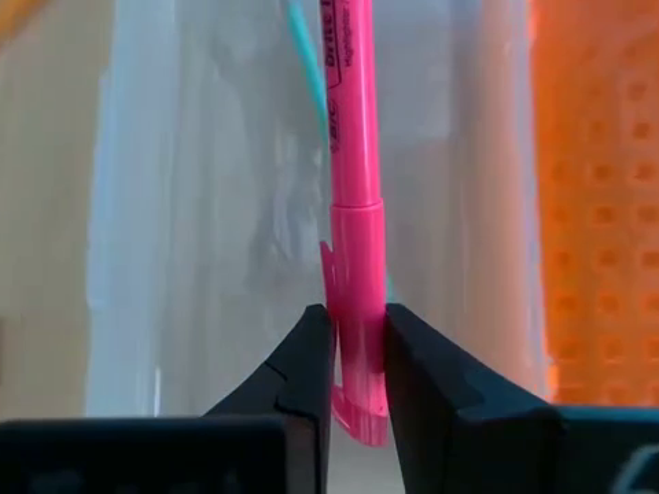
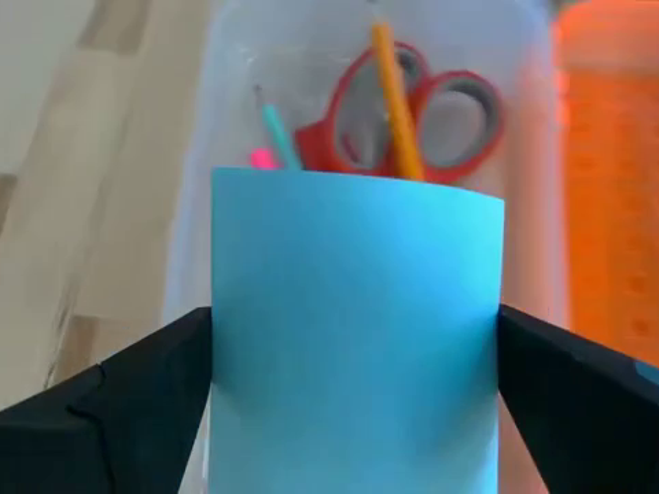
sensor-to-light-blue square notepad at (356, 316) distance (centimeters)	8.1
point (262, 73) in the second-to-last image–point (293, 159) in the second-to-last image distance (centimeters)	3.8
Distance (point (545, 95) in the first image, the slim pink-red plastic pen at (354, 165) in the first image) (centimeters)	13.1
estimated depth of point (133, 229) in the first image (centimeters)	16.5
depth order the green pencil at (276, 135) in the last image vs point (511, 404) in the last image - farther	green pencil at (276, 135) in the last image
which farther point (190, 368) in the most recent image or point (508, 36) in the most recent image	point (508, 36) in the most recent image
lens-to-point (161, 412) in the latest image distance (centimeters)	7.5
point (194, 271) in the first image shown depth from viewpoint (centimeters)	16.4
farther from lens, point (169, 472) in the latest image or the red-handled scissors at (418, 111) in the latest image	red-handled scissors at (418, 111) in the latest image
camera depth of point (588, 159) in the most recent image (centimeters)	19.6
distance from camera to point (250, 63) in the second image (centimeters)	20.9
